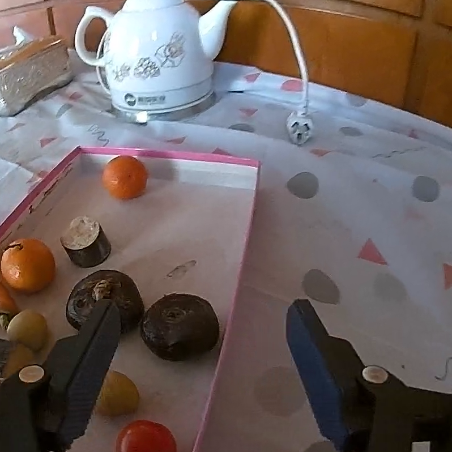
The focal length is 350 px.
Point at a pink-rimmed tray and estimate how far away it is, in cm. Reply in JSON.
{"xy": [182, 234], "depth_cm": 27.0}
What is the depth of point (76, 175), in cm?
33.5
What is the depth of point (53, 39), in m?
0.539
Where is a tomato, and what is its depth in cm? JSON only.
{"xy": [145, 446], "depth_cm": 12.9}
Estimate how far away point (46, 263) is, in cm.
22.2
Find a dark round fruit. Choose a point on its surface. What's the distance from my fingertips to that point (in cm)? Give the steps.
Where the fingertips would meet: at (204, 308), depth ≈ 12.9 cm
Dark round fruit: at (179, 329), depth ≈ 16.7 cm
Forward = object depth − fingertip depth = 16.7 − 12.9 = 3.8 cm
Right of the fingertips ≈ -1.2 cm
Down from the fingertips ≈ 2.2 cm
Total distance = √(forward² + right² + down²) = √(3.8² + (-1.2)² + 2.2²) = 4.6 cm
